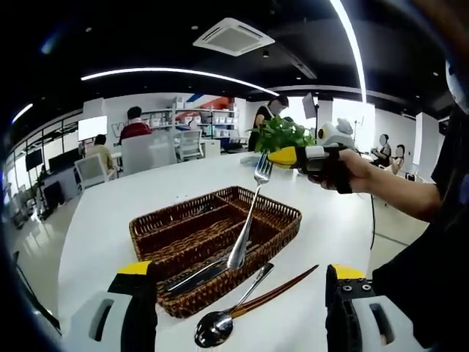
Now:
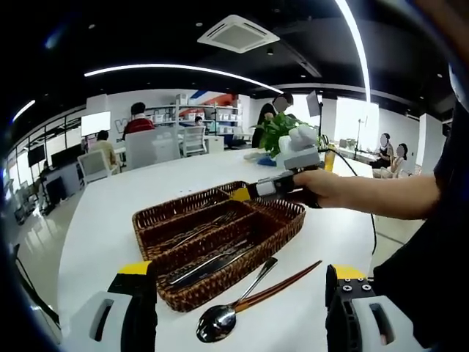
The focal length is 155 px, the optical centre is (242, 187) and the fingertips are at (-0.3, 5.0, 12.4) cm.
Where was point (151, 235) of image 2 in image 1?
[148, 241]
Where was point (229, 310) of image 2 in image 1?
[226, 316]
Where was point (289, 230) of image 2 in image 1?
[284, 236]
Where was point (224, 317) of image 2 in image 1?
[222, 323]
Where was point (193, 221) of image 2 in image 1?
[190, 228]
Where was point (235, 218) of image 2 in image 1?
[231, 225]
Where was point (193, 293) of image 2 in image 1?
[190, 300]
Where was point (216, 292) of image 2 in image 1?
[212, 298]
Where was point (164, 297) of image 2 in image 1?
[162, 304]
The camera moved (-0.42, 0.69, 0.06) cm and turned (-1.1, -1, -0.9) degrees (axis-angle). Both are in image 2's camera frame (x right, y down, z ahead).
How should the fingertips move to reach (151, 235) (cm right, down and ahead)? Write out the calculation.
Match in image 1: (148, 241)
Lens distortion: too large to triangulate
Depth by eye ≈ 27.7 cm
Right of the camera ≈ -19.3 cm
Down from the camera ≈ 10.0 cm
Offset = (right, down, depth) - fingertips = (-19.3, 10.0, 27.7) - (-0.3, 5.0, 12.4) = (-19.0, 5.0, 15.3) cm
Between the fingers? no
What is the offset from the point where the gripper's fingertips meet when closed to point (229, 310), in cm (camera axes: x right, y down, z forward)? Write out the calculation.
Match in image 1: (226, 316)
Lens distortion: too large to triangulate
Depth by eye ≈ 16.3 cm
Right of the camera ≈ -1.8 cm
Down from the camera ≈ 16.8 cm
Offset = (right, down, depth) - fingertips = (-1.8, 16.8, 16.3) - (-0.3, 5.0, 12.4) = (-1.5, 11.8, 3.9) cm
Between the fingers? no
